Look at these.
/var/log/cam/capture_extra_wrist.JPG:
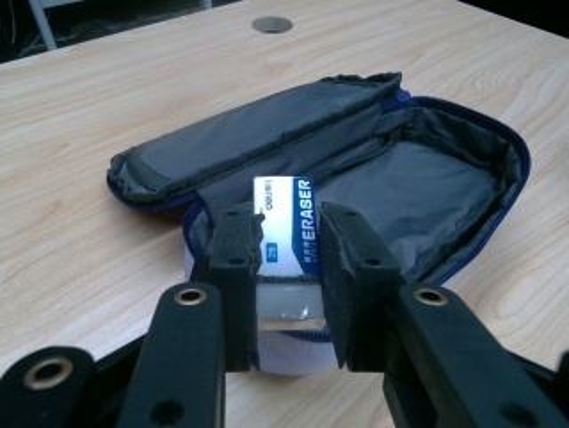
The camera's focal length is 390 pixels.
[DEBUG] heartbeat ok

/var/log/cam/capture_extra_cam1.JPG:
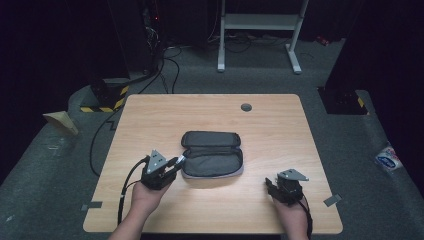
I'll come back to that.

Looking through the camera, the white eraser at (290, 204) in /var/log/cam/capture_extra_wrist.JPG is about 11.4 centimeters away.
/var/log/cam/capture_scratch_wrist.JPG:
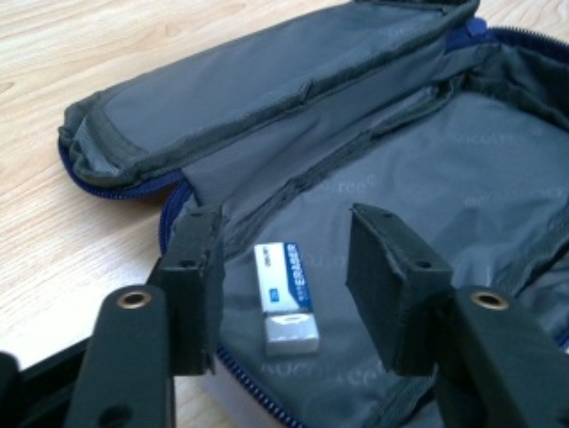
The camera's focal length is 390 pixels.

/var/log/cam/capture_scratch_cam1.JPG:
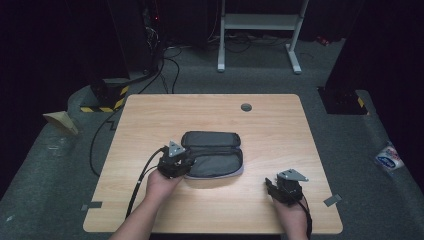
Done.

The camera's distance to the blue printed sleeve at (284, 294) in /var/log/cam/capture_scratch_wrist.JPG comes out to 14.0 centimeters.
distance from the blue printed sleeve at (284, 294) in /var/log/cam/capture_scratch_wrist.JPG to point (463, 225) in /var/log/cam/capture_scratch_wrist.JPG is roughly 8.9 centimeters
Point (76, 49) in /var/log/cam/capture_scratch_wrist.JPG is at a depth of 24.0 centimeters.
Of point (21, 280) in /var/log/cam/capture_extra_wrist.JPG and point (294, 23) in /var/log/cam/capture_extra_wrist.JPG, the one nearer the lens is point (21, 280) in /var/log/cam/capture_extra_wrist.JPG.
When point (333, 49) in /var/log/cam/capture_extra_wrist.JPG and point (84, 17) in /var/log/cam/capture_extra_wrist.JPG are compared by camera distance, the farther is point (84, 17) in /var/log/cam/capture_extra_wrist.JPG.
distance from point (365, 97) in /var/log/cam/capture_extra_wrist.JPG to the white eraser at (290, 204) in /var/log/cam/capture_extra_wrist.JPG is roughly 18.6 centimeters
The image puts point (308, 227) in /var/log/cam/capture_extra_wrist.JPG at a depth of 10.8 centimeters.
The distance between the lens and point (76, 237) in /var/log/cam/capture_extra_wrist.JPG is 23.6 centimeters.
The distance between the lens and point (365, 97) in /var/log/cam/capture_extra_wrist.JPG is 27.3 centimeters.
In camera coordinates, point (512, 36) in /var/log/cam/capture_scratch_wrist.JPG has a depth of 21.2 centimeters.
